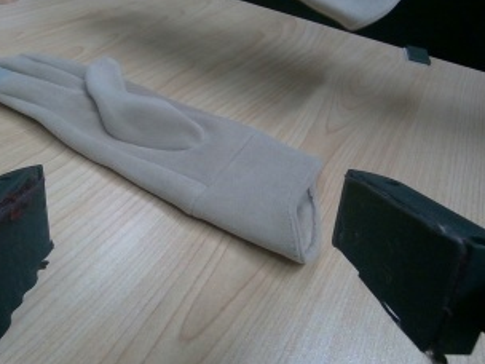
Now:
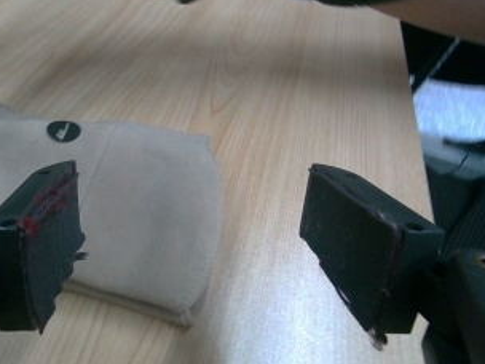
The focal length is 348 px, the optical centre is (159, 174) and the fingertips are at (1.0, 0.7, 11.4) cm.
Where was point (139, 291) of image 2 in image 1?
[256, 236]
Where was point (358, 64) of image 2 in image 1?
[475, 122]
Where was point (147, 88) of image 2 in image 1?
[270, 103]
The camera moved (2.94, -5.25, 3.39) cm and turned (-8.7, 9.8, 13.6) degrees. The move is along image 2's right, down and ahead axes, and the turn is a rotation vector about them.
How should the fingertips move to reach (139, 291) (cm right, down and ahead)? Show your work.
In image 1: (256, 236)
Lens distortion: small
Without the rotation = (256, 236) rotated by (8.7, -9.8, -13.6) degrees = (199, 165)
Disparity in y = 165 - 291 = -126 px
Pixels from centre = 165 - 174 = -9 px
Depth = (focal length × move down - pixels from centre × move ahead) / disparity = (348 × (-5.25) - (-9) × 3.39) / (-126) = (-1827 - (-30.51)) / (-126) = -1796.49 / (-126) = 14.3 cm
Right of the camera = (x - centre x) × depth / focal length = (139 - 159) × 14.3 / 348 = -0.8 cm
Down from the camera = (y - centre y) × depth / focal length = (291 - 174) × 14.3 / 348 = 4.8 cm
Offset = (right, down, depth) - fingertips = (-0.8, 4.8, 14.3) - (1.0, 0.7, 11.4) = (-1.8, 4.1, 2.9) cm
Between the fingers? no
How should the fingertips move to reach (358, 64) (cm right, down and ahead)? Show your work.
In image 1: (475, 122)
Lens distortion: small
Without the rotation = (475, 122) rotated by (8.7, -9.8, -13.6) degrees = (368, 15)
Disparity in y = 15 - 64 = -49 px
Pixels from centre = 15 - 174 = -159 px
Depth = (focal length × move down - pixels from centre × move ahead) / disparity = (348 × (-5.25) - (-159) × 3.39) / (-49) = (-1827 - (-539.01)) / (-49) = -1287.99 / (-49) = 26.3 cm
Right of the camera ≈ 15.2 cm
Down from the camera ≈ -8.4 cm
Offset = (right, down, depth) - fingertips = (15.2, -8.4, 26.3) - (1.0, 0.7, 11.4) = (14.2, -9.1, 14.9) cm
Between the fingers? no
